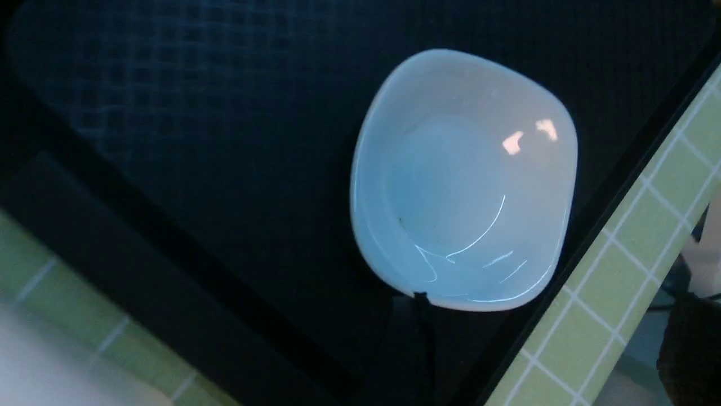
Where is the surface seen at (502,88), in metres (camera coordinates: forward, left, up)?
(0.261, -0.072, 0.062)

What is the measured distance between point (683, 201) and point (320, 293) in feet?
0.843

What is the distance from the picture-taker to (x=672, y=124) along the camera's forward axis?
33.1 centimetres

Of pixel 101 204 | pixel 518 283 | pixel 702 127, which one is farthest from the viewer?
pixel 702 127

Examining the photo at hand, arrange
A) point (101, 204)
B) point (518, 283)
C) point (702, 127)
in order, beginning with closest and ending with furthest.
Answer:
1. point (101, 204)
2. point (518, 283)
3. point (702, 127)

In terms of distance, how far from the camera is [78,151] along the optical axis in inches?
8.65

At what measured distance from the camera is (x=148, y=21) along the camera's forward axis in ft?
0.768

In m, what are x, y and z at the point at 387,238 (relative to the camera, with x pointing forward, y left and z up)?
(0.257, -0.012, -0.015)

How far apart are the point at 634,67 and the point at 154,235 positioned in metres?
0.303

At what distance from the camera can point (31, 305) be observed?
0.679 ft

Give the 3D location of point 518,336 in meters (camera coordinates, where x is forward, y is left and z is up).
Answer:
(0.289, -0.088, -0.072)

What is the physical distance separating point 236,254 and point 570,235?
19.5cm

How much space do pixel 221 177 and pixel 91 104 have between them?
0.063 metres

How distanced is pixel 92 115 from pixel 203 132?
0.046 m

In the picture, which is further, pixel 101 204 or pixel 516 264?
pixel 516 264

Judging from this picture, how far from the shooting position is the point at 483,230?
0.276 metres

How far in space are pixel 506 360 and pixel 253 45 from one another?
8.46 inches

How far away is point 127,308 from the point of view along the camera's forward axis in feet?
0.653

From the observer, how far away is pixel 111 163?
22.5cm

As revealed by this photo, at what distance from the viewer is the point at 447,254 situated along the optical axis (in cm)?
27.1

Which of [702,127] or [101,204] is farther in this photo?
[702,127]

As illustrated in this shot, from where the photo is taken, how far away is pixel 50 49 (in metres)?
0.219

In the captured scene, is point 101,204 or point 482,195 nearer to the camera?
point 101,204
